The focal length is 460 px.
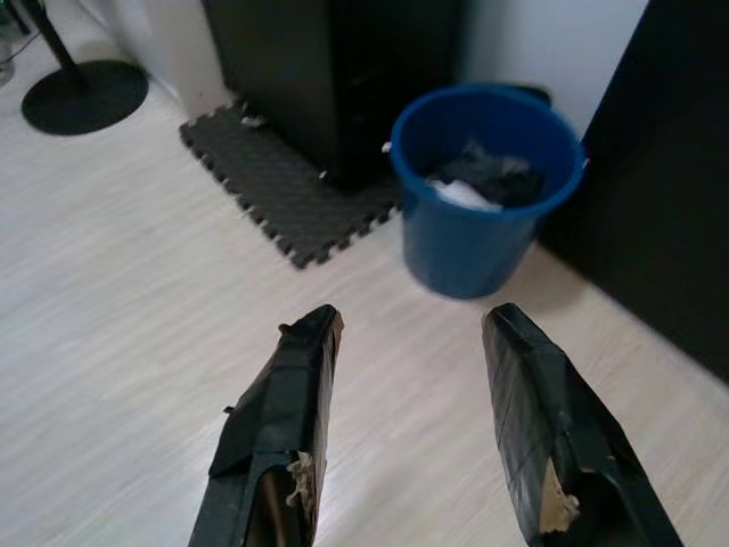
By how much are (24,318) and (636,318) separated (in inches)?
46.81

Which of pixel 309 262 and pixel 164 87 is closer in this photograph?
pixel 309 262

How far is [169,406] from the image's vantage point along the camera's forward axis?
2.605 feet

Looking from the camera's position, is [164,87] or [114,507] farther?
[164,87]

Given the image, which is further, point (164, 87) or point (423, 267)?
point (164, 87)

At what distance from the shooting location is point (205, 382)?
816 millimetres

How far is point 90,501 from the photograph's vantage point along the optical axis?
2.342ft

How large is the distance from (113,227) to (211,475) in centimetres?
108.4

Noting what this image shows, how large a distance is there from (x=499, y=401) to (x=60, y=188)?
124.7 cm

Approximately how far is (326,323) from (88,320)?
3.155ft

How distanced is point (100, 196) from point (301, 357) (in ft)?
3.81

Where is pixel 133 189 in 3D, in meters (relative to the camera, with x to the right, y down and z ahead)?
(-0.541, -0.182, 1.068)

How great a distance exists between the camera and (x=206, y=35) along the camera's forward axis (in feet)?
3.50

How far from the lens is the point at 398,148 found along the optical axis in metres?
0.77

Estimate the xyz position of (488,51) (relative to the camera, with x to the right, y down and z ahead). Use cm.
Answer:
(25.4, -45.0, 95.7)

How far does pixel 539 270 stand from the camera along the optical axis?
95.6 cm

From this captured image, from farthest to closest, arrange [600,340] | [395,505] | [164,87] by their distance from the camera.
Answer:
[164,87]
[600,340]
[395,505]

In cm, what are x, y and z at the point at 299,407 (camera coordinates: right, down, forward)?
(-1.0, 2.1, 6.9)

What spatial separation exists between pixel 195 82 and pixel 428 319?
0.82 metres

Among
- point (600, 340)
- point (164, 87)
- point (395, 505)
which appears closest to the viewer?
point (395, 505)

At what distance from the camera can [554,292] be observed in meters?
0.93

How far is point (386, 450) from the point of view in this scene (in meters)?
0.75

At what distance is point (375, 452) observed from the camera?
2.450 ft
